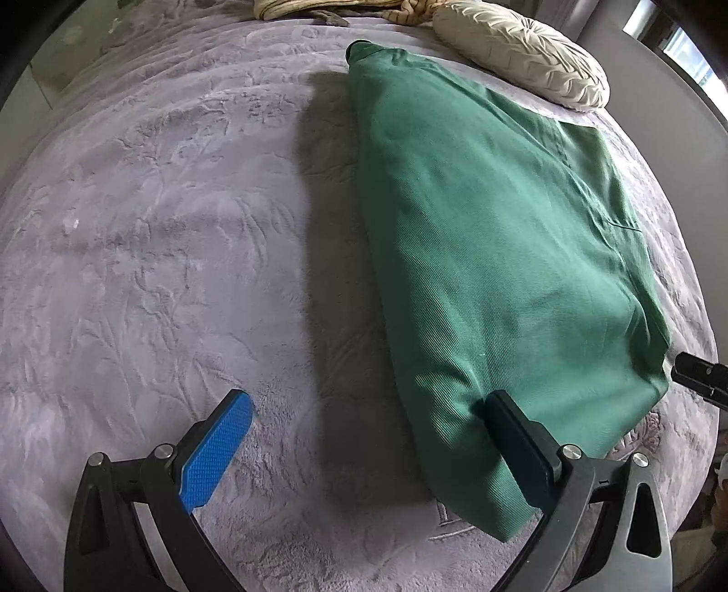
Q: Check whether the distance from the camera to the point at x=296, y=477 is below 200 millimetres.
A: yep
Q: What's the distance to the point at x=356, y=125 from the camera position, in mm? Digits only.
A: 198
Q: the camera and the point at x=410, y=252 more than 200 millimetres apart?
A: nope
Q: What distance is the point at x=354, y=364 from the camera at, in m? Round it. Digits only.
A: 0.14
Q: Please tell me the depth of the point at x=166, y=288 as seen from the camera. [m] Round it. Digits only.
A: 0.14
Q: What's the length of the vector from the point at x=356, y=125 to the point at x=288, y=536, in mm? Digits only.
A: 287
